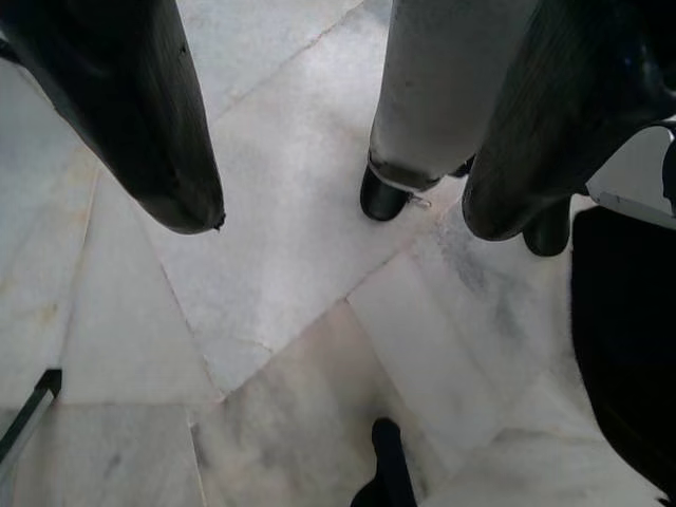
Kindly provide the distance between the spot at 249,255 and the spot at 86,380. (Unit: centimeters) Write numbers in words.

twenty-nine centimetres

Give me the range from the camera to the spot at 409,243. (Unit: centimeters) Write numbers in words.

sixty-two centimetres

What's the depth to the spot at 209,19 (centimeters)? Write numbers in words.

sixty-three centimetres

